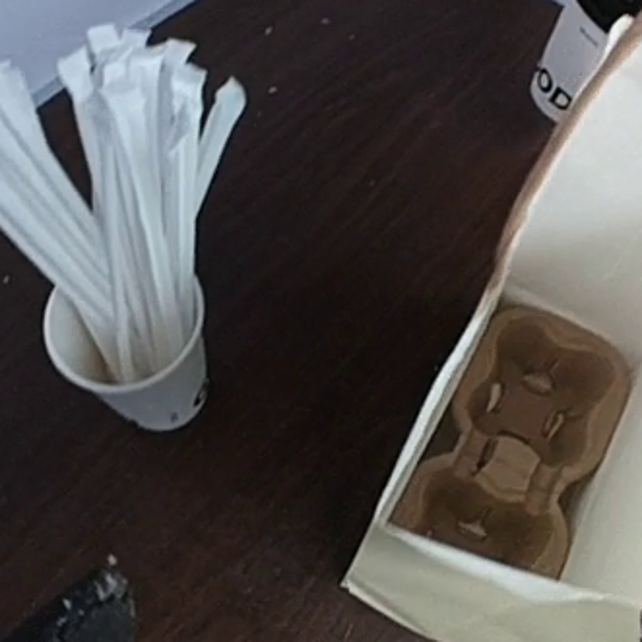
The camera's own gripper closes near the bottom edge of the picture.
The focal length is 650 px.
Q1. Determine if the white paper cup at (160, 400) is positioned left of the end effector.
A1. yes

Q2. How far forward must the end effector still travel before its fingertips draw level with the white paper cup at (160, 400)? [inches]
A2. 8.4 inches

